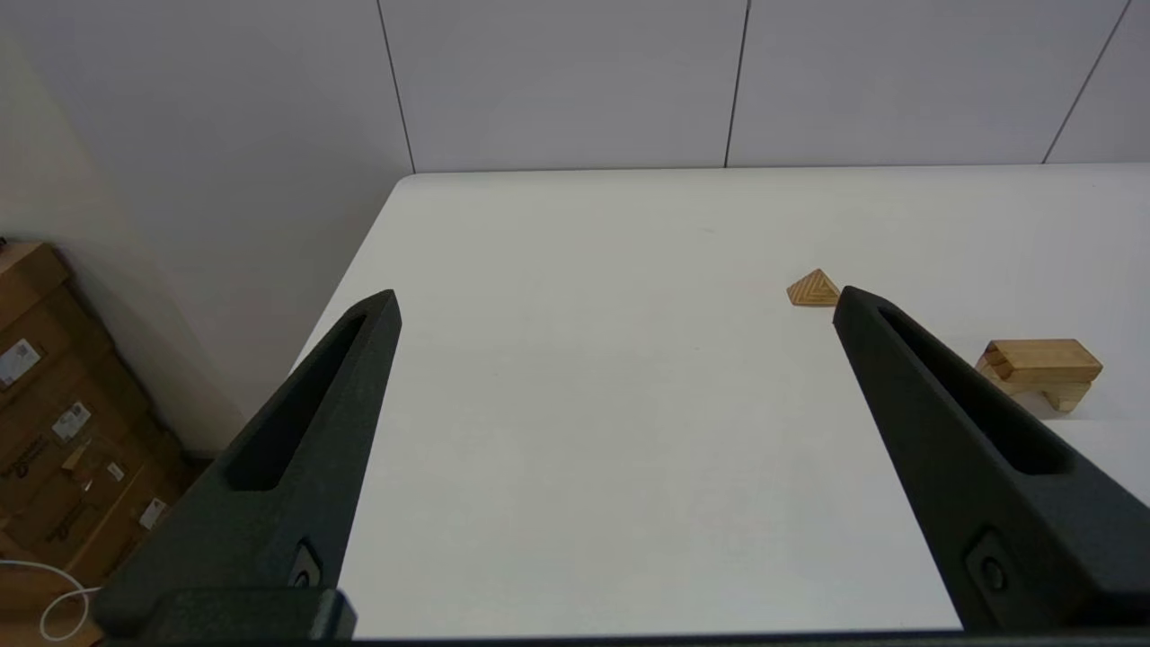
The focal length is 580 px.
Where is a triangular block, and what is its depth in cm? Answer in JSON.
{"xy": [812, 289], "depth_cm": 51.4}
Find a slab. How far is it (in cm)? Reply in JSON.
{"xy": [1043, 358], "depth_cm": 39.3}
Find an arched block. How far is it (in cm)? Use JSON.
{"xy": [1065, 398], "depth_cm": 40.2}
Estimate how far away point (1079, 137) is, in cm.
69.2
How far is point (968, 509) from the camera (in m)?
0.079
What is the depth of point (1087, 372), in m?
0.385
